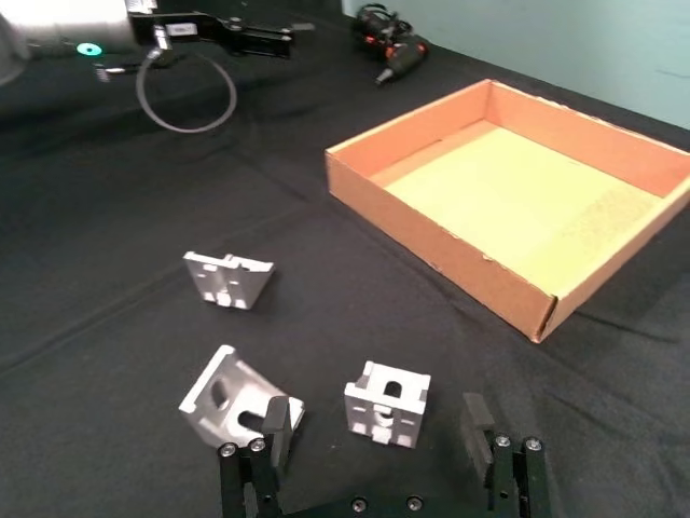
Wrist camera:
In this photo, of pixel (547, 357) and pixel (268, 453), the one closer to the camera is pixel (268, 453).
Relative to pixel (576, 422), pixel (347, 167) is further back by 0.103 m.
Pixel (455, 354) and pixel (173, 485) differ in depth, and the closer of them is pixel (173, 485).
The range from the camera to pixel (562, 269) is 0.287 m.
